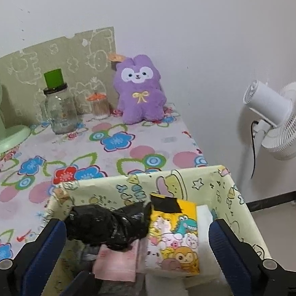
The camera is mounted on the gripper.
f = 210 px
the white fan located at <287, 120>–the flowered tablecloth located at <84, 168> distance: 60.8 centimetres.
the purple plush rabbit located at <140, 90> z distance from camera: 56.0 centimetres.
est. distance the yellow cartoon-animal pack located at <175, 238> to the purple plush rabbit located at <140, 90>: 46.3 centimetres.
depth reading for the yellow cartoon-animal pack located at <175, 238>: 16.4 centimetres.
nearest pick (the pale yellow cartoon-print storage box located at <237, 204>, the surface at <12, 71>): The pale yellow cartoon-print storage box located at <237, 204>.
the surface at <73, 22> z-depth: 54.3 centimetres.
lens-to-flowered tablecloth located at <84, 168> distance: 41.7 centimetres.
